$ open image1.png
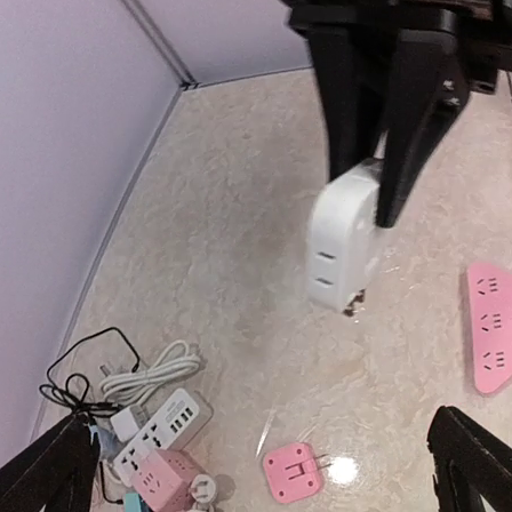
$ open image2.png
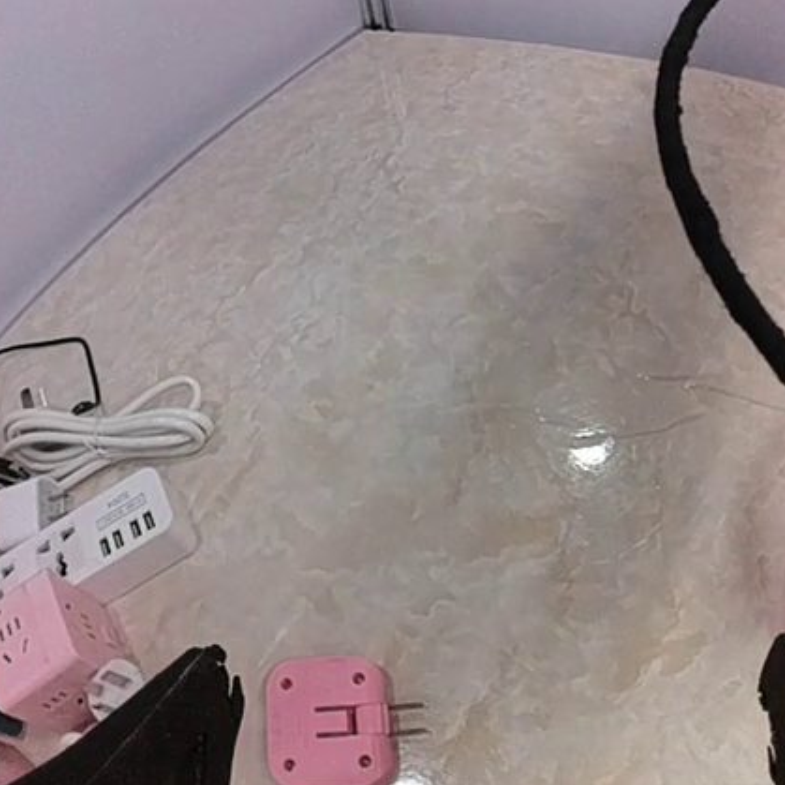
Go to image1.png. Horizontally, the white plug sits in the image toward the right.
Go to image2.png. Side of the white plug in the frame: left.
